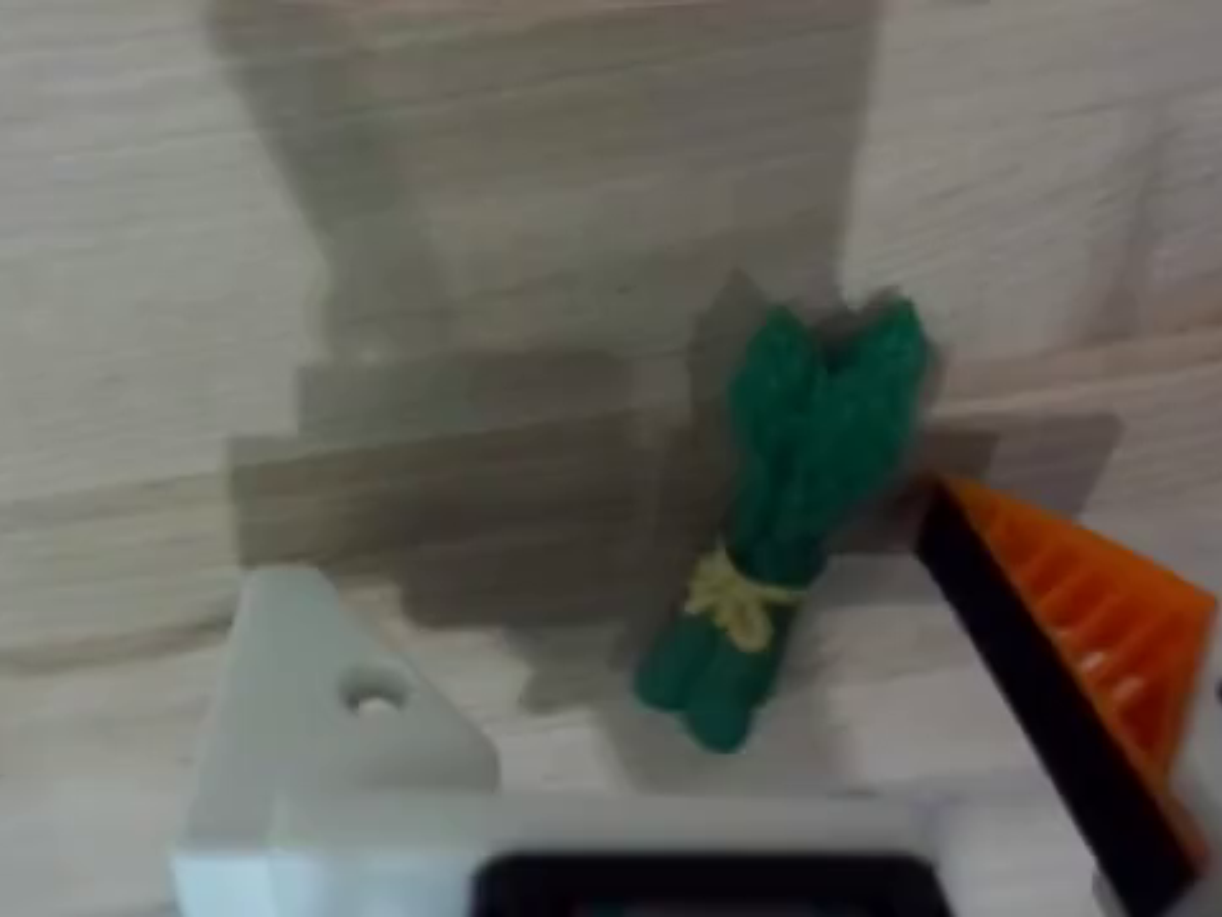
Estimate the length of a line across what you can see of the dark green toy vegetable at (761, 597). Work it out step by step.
Real size ≈ 9.5 cm
Endpoints: (712, 750), (854, 314)
Size in the image = √((854 - 712)² + (750 - 314)²) = 459 px
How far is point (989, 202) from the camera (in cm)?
16.2
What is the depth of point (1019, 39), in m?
0.147
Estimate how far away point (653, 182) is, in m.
0.155
